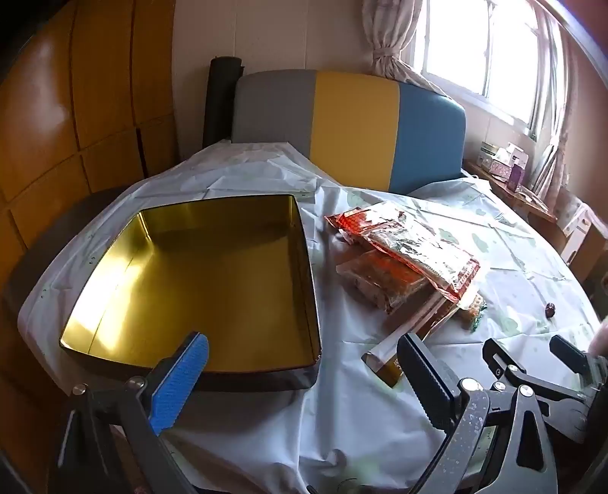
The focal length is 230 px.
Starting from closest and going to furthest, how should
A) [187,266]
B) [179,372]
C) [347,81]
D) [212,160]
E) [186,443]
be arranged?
[179,372], [186,443], [187,266], [212,160], [347,81]

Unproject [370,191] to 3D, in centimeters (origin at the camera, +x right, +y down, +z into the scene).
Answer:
(16.3, -17.6, 52.2)

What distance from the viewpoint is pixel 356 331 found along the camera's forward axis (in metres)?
0.235

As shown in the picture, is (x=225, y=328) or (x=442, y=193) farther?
(x=442, y=193)

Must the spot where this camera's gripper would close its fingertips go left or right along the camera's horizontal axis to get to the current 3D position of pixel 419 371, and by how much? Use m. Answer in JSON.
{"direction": "right", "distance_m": 0.049}

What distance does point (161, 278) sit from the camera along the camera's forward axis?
0.282 meters

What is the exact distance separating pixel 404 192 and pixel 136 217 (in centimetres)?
103.1

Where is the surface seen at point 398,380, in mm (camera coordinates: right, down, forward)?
(92, 109, 190)

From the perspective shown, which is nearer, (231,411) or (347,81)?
(231,411)

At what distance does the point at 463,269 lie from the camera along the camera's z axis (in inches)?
9.55

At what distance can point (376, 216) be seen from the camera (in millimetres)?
350

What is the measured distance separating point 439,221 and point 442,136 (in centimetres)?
71.2

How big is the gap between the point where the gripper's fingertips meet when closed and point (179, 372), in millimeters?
72

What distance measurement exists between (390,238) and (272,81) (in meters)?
0.974

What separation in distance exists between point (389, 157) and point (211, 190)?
792 mm

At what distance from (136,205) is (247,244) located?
14.05 inches

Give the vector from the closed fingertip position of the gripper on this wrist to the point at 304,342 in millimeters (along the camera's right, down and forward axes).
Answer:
(3, 42, 95)

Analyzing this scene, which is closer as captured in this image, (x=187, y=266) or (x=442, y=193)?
(x=187, y=266)

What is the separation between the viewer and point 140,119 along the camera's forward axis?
794 millimetres

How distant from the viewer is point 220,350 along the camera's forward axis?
21.4 centimetres

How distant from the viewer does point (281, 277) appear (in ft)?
0.960

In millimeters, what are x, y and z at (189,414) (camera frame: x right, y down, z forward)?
(-99, 130, 158)

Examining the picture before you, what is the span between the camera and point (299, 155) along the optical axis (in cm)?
86.0

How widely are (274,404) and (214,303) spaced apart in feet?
0.444

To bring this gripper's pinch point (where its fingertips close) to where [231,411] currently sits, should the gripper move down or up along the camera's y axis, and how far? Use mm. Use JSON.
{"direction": "down", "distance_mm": 90}

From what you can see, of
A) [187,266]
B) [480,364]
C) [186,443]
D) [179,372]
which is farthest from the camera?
[187,266]

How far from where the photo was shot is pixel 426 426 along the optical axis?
15.5cm
